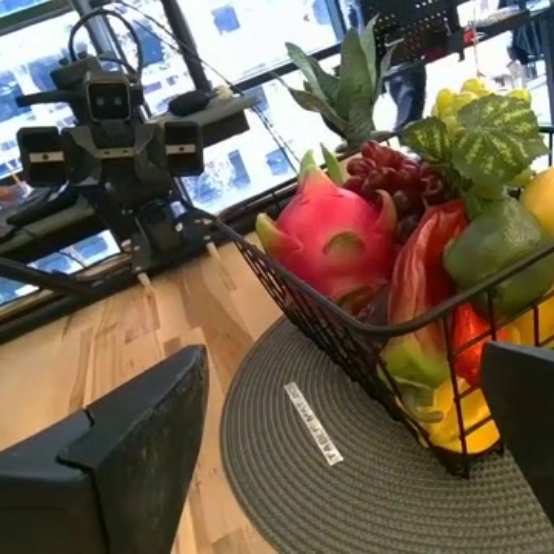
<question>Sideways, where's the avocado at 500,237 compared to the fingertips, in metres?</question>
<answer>right by 0.091 metres</answer>
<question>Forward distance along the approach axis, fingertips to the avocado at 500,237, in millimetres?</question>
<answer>~147 millimetres</answer>
